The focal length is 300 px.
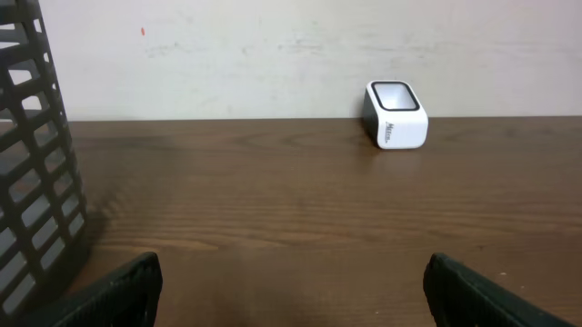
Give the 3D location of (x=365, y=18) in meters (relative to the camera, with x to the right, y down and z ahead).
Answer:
(0.130, -0.263, 0.531)

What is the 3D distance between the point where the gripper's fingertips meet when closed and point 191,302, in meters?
0.207

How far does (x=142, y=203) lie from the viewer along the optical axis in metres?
0.373

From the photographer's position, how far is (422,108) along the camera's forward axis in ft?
1.633

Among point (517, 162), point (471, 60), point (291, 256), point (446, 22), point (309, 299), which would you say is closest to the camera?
point (309, 299)

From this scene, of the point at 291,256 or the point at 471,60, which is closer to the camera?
the point at 291,256

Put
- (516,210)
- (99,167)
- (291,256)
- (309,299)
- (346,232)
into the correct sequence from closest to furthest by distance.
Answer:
(309,299) → (291,256) → (346,232) → (516,210) → (99,167)

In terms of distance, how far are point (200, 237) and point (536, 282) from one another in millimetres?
344

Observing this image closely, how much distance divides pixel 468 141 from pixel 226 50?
0.476 meters

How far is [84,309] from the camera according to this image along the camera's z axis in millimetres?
62

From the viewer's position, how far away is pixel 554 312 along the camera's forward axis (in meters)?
0.259

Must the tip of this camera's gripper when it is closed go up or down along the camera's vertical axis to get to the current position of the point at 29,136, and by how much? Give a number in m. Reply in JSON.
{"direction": "up", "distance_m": 0.052}

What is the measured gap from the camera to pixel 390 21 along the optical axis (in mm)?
536

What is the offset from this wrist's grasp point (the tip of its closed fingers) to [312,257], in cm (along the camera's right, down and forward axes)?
(2.1, 6.4, 21.1)

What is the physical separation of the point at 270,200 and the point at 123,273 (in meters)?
0.309

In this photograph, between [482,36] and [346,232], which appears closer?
[346,232]

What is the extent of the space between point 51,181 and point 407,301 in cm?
31.3

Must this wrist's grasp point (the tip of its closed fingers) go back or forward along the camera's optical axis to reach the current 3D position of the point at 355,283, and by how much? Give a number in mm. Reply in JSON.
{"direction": "forward", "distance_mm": 185}

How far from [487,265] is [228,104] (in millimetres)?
496

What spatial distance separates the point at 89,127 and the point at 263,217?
426mm

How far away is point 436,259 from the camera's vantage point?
9.0 cm

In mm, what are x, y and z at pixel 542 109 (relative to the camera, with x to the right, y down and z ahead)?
(558, -122, 654)

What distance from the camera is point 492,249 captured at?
31.9 centimetres

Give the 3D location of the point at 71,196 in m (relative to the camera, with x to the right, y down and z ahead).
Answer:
(-0.192, 0.028, 0.253)

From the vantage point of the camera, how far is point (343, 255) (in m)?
0.309

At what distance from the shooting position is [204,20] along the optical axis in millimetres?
512

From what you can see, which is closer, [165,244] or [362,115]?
[165,244]
